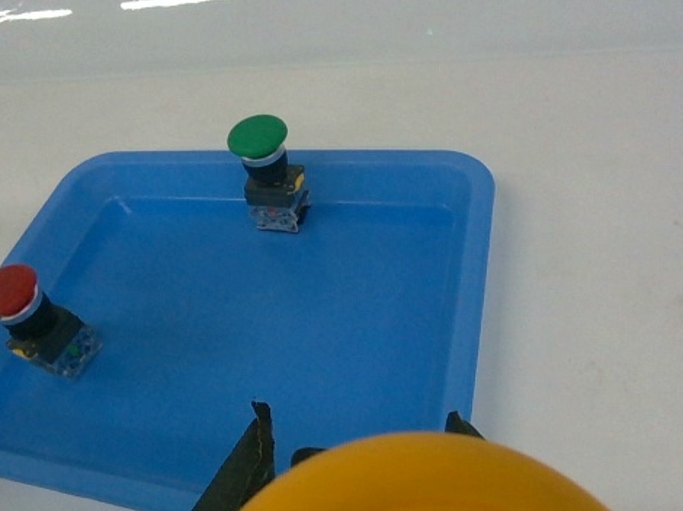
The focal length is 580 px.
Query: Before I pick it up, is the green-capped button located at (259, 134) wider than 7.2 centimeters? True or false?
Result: False.
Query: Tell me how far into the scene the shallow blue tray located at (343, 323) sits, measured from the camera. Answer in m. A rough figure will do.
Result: About 0.35 meters.
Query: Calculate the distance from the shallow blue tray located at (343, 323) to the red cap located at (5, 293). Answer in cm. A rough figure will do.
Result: About 19 centimeters.
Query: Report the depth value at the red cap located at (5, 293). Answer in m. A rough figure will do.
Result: About 0.32 meters.
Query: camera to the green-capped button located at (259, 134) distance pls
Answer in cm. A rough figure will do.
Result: About 36 centimeters.
